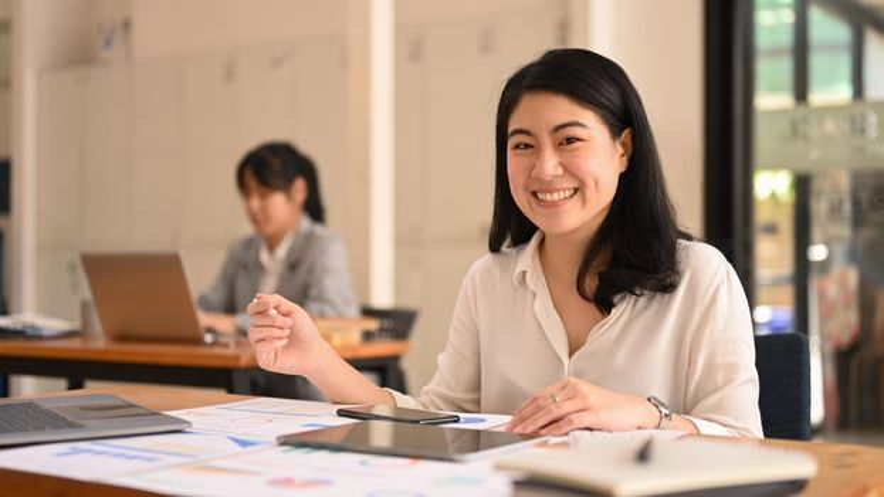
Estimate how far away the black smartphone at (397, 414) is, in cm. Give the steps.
Edges: (336, 410), (459, 418)
Physical span across the view ≈ 12.8 cm
Apparent span = √((459 − 336)² + (418 − 410)²) = 123 px
Focal length ≈ 1740 px
Distance from the camera = focal length × physical span / apparent span = 1740 × 12.8 / 123 = 181.1 cm
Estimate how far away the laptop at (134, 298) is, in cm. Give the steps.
Edges: (81, 254), (203, 342)
Physical span across the view ≈ 26.0 cm
Apparent span = √((203 − 81)² + (342 − 254)²) = 150 px
Distance from the camera = focal length × physical span / apparent span = 1740 × 26.0 / 150 = 301.6 cm
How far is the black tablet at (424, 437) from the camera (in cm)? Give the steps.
Edges: (277, 439), (541, 442)
Physical span across the view ≈ 24.5 cm
Apparent span = √((541 − 277)² + (442 − 439)²) = 264 px
Distance from the camera = focal length × physical span / apparent span = 1740 × 24.5 / 264 = 161.5 cm
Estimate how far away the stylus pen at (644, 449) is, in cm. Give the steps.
Edges: (650, 436), (644, 464)
Physical span across the view ≈ 2.3 cm
Apparent span = √((650 − 644)² + (464 − 436)²) = 29 px
Distance from the camera = focal length × physical span / apparent span = 1740 × 2.3 / 29 = 138.0 cm
